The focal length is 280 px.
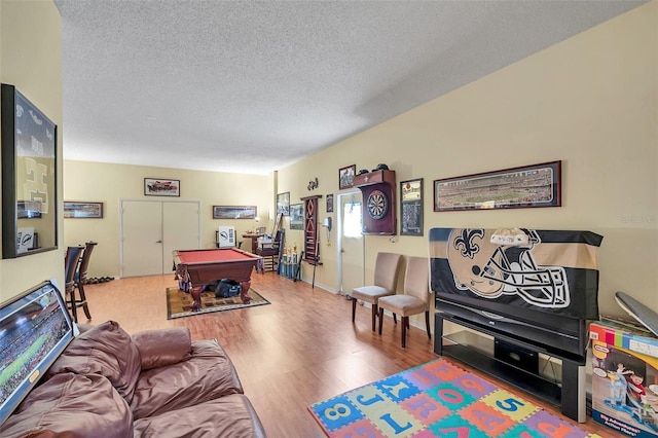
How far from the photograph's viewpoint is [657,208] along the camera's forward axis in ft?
6.45

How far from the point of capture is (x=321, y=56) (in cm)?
255

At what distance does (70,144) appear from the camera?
17.7 ft

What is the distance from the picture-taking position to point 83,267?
423cm

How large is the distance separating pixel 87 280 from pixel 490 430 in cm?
810

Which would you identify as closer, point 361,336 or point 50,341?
point 50,341

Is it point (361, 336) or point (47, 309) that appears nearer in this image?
point (47, 309)

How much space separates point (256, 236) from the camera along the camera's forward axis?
816 cm

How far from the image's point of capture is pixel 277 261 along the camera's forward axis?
785 cm

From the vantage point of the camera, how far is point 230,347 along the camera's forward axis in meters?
3.22

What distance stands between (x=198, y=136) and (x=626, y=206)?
546 centimetres

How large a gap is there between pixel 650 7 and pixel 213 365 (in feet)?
12.9

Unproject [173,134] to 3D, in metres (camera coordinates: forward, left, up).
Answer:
(4.81, 2.65, 1.44)

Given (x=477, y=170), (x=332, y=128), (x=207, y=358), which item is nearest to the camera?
(x=207, y=358)

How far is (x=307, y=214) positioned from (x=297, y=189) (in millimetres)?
933

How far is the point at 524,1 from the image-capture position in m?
1.93

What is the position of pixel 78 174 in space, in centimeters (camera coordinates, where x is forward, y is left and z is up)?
(674, 596, 107)

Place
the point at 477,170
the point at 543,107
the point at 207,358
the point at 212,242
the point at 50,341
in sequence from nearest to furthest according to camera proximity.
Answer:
the point at 50,341 < the point at 207,358 < the point at 543,107 < the point at 477,170 < the point at 212,242

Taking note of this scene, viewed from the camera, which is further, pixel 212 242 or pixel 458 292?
pixel 212 242

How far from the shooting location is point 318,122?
14.1 ft

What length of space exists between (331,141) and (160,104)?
2.80m

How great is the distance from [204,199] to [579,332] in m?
8.21

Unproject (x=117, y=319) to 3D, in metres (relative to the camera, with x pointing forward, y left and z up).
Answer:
(4.09, 3.06, -1.45)
